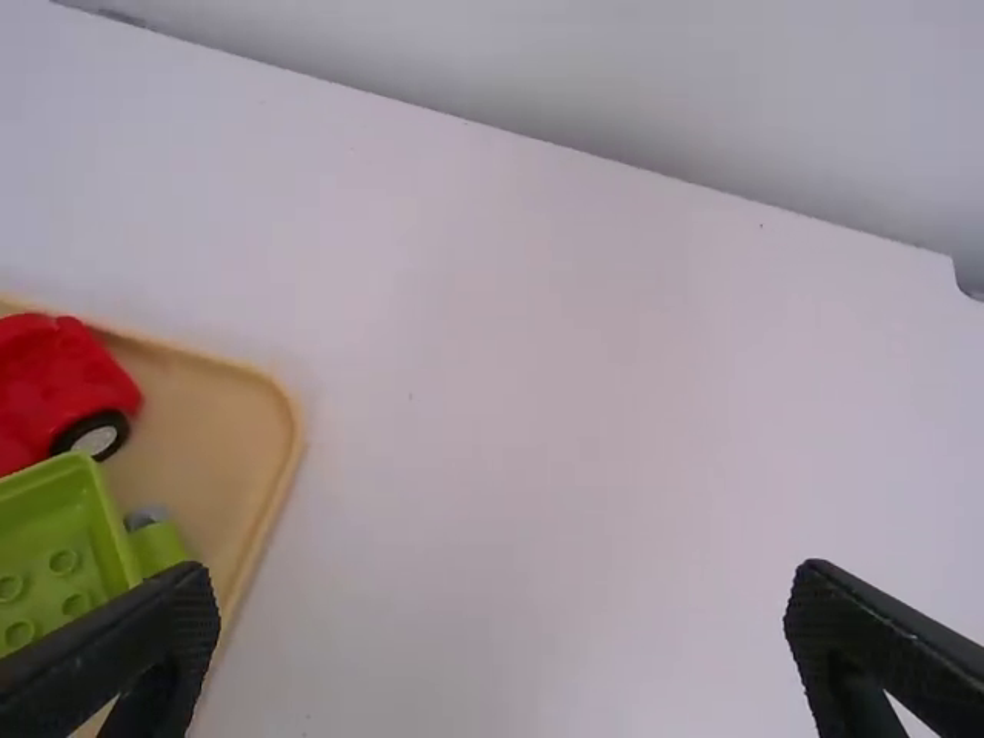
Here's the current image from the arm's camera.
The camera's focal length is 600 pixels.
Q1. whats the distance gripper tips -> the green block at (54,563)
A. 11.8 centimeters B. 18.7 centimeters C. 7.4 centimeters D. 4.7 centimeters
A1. B

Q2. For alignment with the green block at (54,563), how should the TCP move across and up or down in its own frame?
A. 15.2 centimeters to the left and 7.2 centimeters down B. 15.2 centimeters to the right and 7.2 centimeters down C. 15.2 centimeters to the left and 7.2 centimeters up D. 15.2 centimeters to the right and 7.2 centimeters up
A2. A

